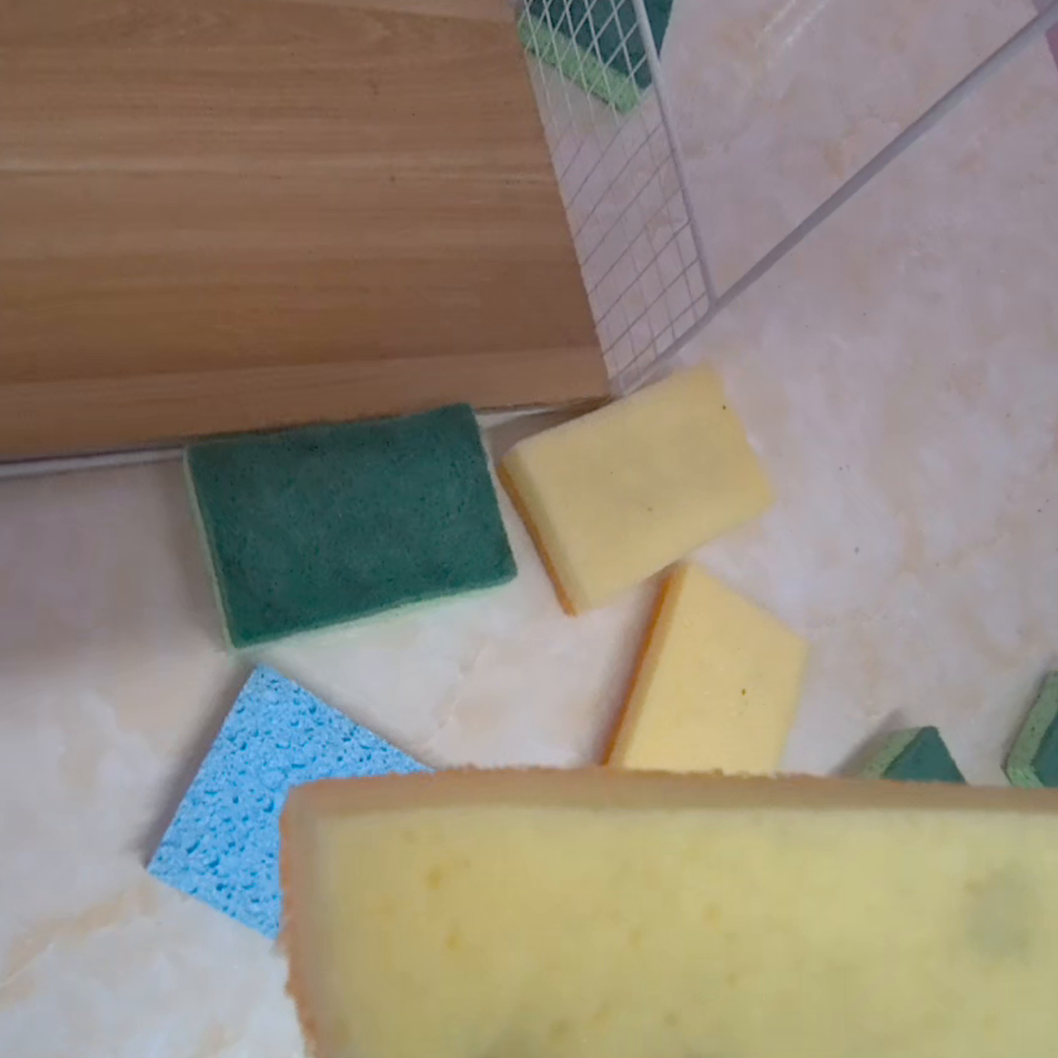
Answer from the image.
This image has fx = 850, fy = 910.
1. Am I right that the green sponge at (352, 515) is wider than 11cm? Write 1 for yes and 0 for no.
0
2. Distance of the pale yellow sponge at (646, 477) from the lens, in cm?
Around 36.4cm
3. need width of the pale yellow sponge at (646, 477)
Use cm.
Around 6.9cm
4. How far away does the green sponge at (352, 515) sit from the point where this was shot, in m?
Around 0.311m
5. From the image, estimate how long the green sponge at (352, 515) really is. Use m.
Around 0.113m
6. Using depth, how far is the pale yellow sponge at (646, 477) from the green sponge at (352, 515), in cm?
Around 13.5cm
